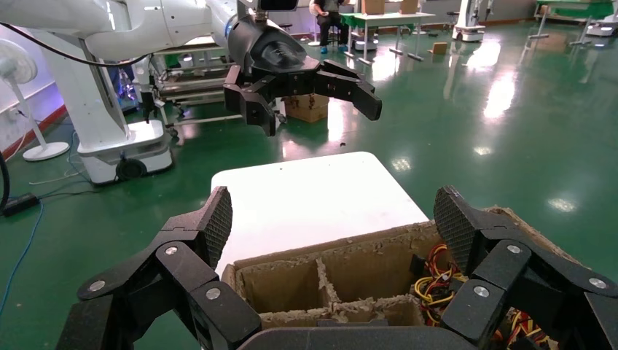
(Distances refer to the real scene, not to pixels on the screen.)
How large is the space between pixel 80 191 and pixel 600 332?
94.93 inches

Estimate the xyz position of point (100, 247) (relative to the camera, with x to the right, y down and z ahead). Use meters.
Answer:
(-1.037, 0.340, 1.553)

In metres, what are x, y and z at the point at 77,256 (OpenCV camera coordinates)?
(-1.118, 0.373, 1.507)

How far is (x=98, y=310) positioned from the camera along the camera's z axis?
0.076 m

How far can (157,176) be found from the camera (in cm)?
209.1

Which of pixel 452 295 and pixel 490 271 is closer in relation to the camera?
pixel 490 271

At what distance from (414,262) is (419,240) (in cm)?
6.8

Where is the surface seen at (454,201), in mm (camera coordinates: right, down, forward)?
(59, 10, 130)

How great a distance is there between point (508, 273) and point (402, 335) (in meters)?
0.042

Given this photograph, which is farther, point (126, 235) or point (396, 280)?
point (126, 235)

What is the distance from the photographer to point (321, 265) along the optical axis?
0.392m

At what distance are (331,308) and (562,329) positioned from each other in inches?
10.91

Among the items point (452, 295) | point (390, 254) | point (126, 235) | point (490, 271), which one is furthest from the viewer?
point (126, 235)

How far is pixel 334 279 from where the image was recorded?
42.7 cm

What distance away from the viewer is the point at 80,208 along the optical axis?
5.967 ft

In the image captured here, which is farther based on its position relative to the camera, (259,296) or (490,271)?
(259,296)

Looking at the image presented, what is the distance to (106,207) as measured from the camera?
5.953 ft

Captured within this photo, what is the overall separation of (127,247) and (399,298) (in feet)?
5.158

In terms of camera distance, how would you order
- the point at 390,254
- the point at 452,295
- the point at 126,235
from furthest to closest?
the point at 126,235 > the point at 390,254 > the point at 452,295

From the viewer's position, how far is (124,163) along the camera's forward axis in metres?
1.986

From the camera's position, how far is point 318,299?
0.420 m

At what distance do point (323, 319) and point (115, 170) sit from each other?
2077 millimetres

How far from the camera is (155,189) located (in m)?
1.954
